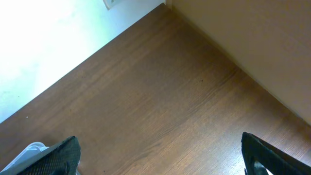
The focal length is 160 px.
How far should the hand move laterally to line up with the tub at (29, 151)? 309 mm left
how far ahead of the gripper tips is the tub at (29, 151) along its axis Approx. 211 mm
